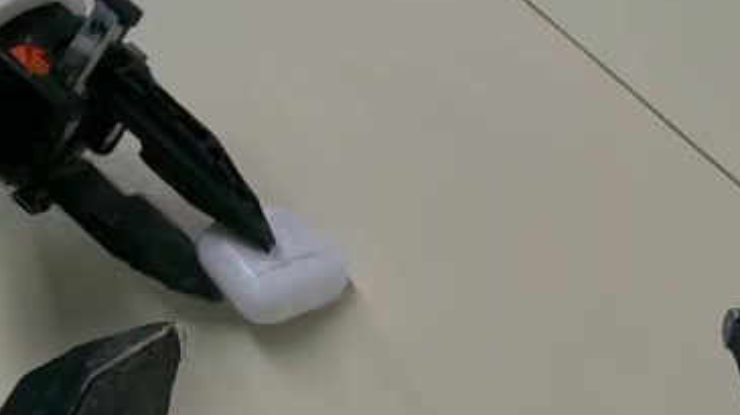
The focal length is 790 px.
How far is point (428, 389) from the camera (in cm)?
26.7
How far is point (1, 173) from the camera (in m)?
0.258
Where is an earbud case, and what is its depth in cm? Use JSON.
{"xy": [284, 278], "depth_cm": 26.7}
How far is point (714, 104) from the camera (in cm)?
37.5
